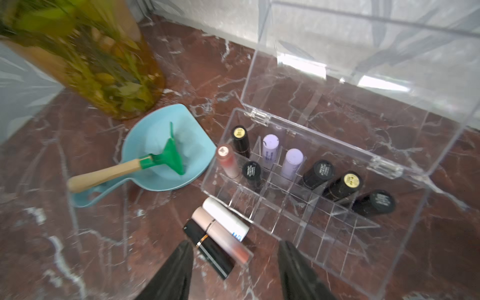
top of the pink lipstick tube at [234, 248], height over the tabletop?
0.019 metres
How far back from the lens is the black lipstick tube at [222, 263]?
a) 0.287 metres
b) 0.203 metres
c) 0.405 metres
b
